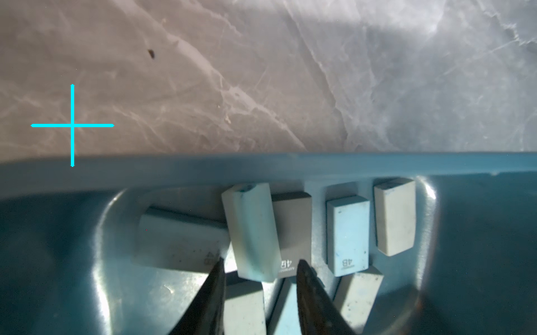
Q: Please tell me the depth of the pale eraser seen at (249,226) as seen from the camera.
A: 9.2 cm.
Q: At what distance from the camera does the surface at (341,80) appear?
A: 11.1 cm.
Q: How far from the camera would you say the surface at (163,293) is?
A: 10.4 cm.
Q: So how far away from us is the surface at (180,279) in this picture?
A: 10.5 cm.
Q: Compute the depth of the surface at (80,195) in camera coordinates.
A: 7.8 cm.
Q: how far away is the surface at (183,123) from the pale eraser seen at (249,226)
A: 5.9 cm.
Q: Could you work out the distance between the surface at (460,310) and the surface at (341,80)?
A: 16.8 cm.
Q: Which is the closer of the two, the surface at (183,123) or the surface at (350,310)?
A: The surface at (183,123).
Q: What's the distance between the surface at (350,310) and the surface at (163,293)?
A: 11.8 cm.
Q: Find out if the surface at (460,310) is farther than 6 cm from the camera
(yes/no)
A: Yes.
